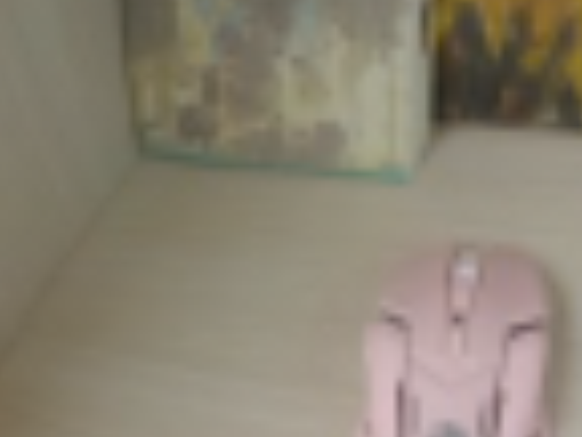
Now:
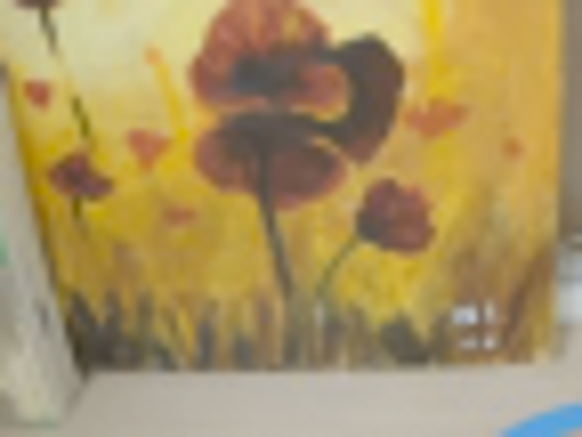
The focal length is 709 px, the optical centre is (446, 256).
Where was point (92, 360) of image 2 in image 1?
[458, 105]
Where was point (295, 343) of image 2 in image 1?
out of view
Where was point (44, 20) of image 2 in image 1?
out of view
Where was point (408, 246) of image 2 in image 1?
out of view
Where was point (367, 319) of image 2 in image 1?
out of view
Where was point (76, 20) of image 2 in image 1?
out of view
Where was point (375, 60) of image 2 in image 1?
out of view
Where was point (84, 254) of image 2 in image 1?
out of view
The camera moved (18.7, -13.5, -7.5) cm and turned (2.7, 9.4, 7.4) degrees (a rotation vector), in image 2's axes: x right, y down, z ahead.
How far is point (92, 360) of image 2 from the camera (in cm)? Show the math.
Same point in image 1: (458, 105)
Lens distortion: too large to triangulate
Depth ≈ 45.8 cm
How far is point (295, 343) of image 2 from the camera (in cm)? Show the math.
Same point in image 1: out of view, so can't triangulate
Depth ≈ 45.3 cm
